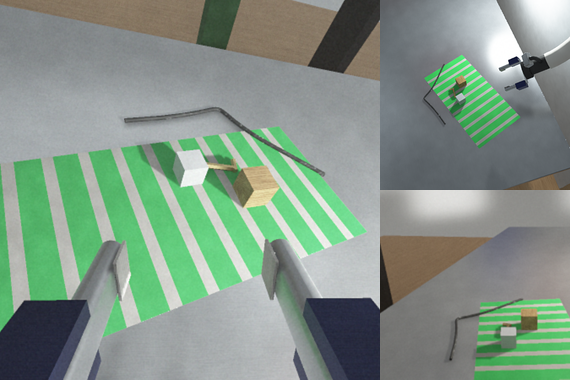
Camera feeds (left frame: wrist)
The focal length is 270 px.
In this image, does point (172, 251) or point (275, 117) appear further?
point (275, 117)

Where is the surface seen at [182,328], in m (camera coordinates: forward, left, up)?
(0.246, 0.008, -0.130)

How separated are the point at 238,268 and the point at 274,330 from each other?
0.07 m

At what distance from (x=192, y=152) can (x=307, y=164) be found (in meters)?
0.20

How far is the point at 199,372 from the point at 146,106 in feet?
1.22

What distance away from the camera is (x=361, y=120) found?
0.57m

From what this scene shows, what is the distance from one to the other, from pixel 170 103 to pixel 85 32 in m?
0.25

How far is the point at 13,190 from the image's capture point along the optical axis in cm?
30.1

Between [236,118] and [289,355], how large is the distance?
36.2 cm

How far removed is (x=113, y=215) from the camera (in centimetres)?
30.6

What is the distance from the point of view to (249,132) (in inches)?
17.75

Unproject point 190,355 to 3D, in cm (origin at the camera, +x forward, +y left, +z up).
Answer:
(23.4, 0.0, -14.8)

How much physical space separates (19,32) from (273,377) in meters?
0.65

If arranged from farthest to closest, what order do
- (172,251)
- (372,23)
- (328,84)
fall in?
(372,23)
(328,84)
(172,251)

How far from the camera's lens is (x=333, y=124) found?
0.53m

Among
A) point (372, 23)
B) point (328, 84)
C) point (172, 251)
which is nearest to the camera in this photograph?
point (172, 251)

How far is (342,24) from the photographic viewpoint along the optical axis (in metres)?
1.95

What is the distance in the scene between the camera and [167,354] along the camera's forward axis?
231 millimetres

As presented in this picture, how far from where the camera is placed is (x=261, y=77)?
0.59m

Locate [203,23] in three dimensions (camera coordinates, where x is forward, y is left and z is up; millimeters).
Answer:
(2291, -107, 1361)

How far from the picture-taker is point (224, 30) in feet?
7.33
